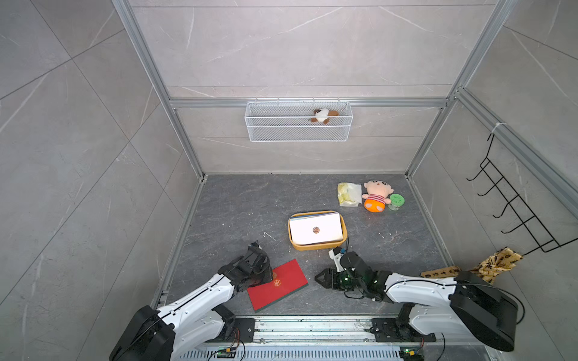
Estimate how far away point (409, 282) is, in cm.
56.1
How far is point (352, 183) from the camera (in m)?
1.136
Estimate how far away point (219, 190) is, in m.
1.157
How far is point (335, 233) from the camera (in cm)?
95.6
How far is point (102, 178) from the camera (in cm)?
63.7
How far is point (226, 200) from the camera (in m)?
1.119
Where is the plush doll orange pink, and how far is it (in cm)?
(376, 199), 104.3 cm
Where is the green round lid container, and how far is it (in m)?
(397, 200), 1.049 m
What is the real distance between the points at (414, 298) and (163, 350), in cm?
55.8
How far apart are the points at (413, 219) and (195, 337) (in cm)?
98.5
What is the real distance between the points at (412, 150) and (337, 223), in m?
0.589
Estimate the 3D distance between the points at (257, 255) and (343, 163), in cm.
75.1
